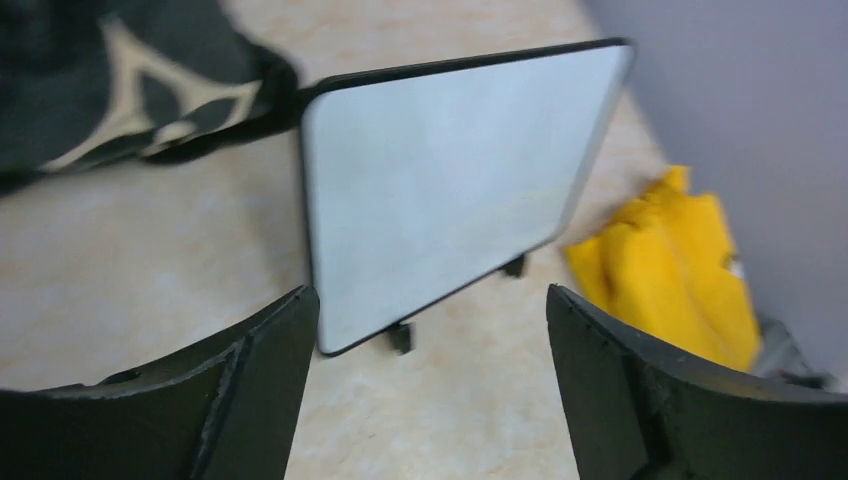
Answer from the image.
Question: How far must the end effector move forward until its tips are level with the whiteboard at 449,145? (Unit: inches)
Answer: About 5.7 in

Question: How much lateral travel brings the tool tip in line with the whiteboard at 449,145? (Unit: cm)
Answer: Right: 1.2 cm

